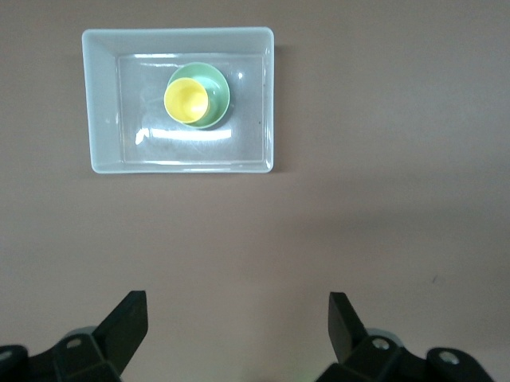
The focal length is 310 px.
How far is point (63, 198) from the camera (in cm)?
65.2
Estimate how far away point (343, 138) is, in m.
0.630
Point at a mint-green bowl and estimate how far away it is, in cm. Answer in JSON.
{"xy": [204, 73], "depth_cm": 60.6}
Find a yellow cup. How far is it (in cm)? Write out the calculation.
Position in the image: (186, 99)
Endpoints: (186, 77), (186, 122)
Apparent size = 122 - 77 = 45 px
Real size ~ 7.7 cm
Depth = focal length * real size / apparent size = 310 * 7.7 / 45 = 53.0 cm
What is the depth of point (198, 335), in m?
0.692
